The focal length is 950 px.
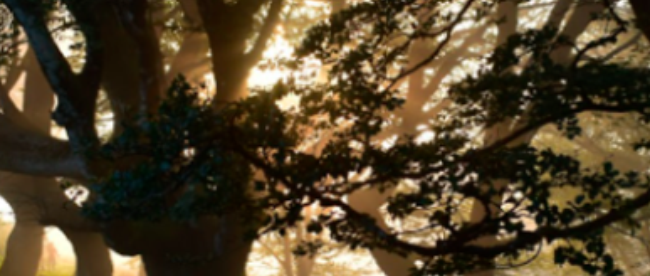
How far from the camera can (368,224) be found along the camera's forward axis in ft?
24.5

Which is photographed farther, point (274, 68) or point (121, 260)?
point (121, 260)

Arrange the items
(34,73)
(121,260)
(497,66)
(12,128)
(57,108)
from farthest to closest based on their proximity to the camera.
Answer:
(121,260) > (34,73) > (12,128) > (57,108) > (497,66)

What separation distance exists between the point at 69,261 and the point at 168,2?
127 ft

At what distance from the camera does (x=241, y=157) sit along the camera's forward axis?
7.53 meters

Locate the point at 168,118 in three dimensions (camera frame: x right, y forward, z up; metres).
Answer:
(-1.12, 7.02, 0.14)

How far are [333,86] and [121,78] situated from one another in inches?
251

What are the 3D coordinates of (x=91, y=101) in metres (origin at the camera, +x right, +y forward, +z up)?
(-2.71, 11.39, 0.41)

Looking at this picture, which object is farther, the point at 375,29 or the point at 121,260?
the point at 121,260

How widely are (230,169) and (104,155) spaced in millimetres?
970

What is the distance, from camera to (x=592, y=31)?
20819 millimetres

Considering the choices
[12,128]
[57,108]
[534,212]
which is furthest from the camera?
[12,128]

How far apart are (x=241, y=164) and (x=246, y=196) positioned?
14.4 inches

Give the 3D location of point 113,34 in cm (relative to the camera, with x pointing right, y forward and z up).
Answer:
(-292, 1358, 143)

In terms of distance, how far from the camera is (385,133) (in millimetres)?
17573

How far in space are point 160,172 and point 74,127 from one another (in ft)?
14.0

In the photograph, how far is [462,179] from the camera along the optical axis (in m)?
7.15

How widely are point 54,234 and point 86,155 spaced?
1820 inches

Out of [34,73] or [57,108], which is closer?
[57,108]

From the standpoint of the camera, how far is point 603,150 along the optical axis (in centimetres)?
2485

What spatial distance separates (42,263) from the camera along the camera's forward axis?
4105cm

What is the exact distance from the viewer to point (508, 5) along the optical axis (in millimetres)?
16987

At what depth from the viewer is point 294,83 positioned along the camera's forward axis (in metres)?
8.05
